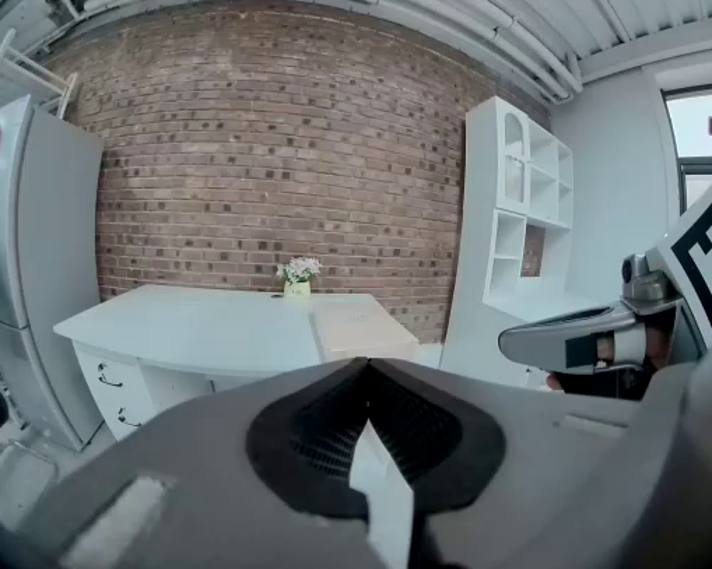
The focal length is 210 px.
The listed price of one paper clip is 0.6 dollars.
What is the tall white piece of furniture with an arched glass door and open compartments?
A shelving cabinet.
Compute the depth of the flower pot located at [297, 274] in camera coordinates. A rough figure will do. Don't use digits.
ninety centimetres
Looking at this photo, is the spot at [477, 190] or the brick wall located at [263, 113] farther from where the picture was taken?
the spot at [477, 190]
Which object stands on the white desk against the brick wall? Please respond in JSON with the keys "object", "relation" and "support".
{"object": "potted flowers", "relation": "on", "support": "white desk"}
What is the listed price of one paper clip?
The listed price of one paper clip is 0.6 dollars.
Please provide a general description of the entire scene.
The photograph shows a wide-angle view of a room with pale furniture arranged near a brick wall, beneath a ceiling with exposed pipes. A desk bearing a small pot of flowers stands near the centre, with a tall refrigerator-like appliance on the left and a white shelving cabinet on the right. Dark gripper jaws and a grey body occupy the foreground.
